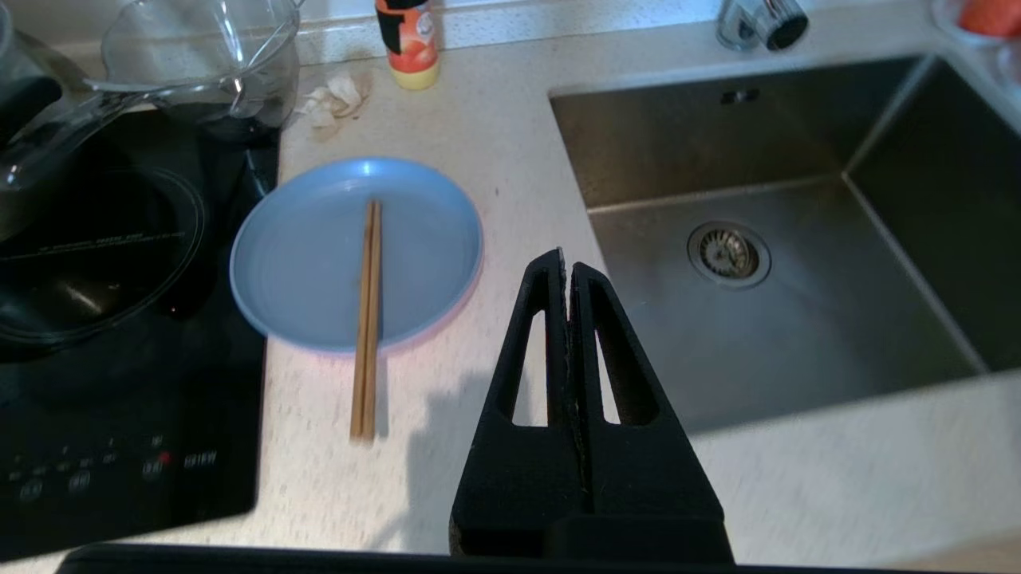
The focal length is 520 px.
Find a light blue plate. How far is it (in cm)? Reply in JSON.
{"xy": [318, 256], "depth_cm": 45.0}
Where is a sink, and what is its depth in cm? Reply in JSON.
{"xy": [798, 264], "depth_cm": 71.9}
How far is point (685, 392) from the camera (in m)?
0.630
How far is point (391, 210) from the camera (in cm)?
47.9
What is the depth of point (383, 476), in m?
0.363
